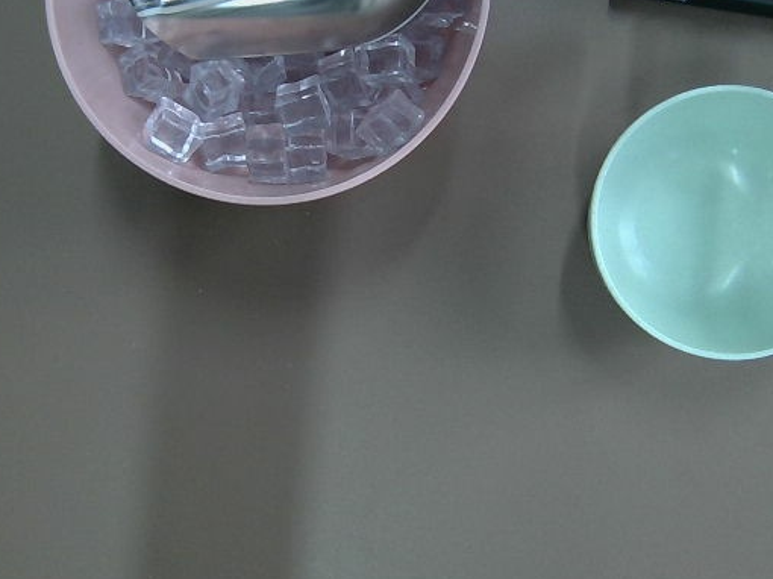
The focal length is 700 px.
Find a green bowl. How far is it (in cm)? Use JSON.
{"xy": [720, 217], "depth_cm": 39.4}
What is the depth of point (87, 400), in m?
0.407
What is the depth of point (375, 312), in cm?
40.6
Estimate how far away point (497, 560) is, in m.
0.399
